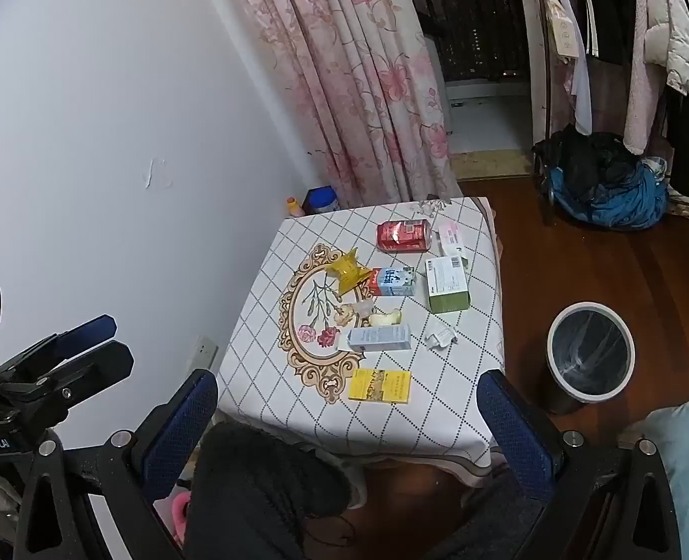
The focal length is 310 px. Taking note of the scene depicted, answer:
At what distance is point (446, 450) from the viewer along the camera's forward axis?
16.49 inches

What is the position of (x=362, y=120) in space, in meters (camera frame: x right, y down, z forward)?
(0.069, -0.626, 1.098)

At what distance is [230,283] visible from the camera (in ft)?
3.53

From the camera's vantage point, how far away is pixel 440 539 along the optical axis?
0.57m

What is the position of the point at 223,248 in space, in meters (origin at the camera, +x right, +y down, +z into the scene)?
(-0.434, -0.112, 1.052)

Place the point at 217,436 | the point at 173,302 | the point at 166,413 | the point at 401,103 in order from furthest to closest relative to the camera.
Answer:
the point at 401,103, the point at 173,302, the point at 217,436, the point at 166,413

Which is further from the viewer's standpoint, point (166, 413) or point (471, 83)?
point (471, 83)

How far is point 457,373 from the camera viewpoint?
0.47 metres

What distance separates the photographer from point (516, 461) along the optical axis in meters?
0.07

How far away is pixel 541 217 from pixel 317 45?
113.8 cm

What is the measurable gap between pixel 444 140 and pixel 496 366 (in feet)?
3.46

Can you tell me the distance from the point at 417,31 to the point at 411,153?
0.54m

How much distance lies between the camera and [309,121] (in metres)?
1.12

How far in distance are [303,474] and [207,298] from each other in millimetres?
689

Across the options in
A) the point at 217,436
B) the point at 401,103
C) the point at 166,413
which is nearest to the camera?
the point at 166,413

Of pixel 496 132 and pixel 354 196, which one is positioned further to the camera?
pixel 496 132

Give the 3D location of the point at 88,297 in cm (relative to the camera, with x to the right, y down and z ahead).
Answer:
(-62.8, 4.1, 56.5)

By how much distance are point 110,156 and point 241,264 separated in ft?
2.12

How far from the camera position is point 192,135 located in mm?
892

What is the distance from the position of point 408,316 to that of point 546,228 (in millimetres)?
951

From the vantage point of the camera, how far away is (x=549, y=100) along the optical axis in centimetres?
86.8

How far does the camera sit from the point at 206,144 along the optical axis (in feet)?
3.13
